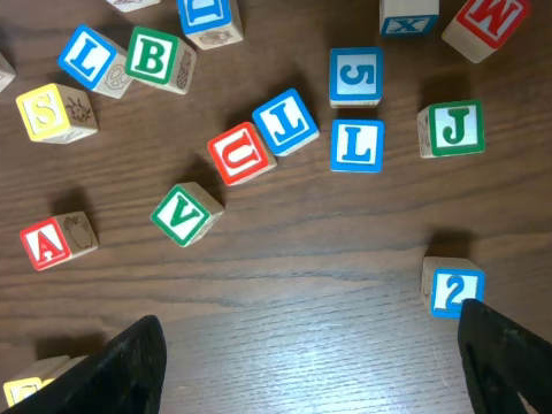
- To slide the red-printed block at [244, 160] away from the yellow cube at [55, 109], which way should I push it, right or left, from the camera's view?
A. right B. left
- A. right
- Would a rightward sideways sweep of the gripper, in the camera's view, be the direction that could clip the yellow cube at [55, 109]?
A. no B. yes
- A. no
